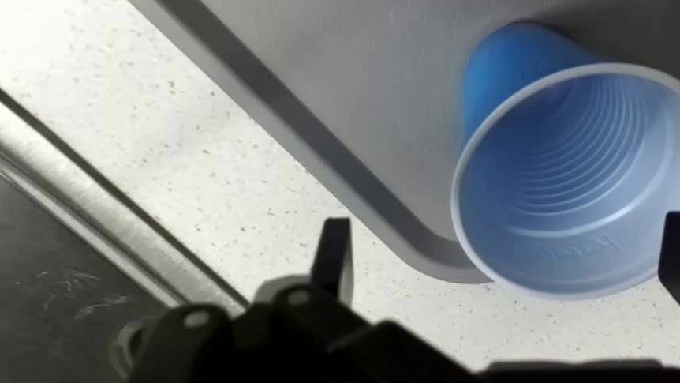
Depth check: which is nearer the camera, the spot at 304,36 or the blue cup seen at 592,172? the blue cup seen at 592,172
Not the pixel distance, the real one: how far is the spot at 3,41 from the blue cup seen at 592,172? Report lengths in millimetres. 299 millimetres
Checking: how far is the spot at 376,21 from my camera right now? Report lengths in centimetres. 29 centimetres
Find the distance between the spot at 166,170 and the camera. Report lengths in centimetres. 34 centimetres
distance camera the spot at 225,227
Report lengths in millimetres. 360 millimetres
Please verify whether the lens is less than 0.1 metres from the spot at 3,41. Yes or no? no
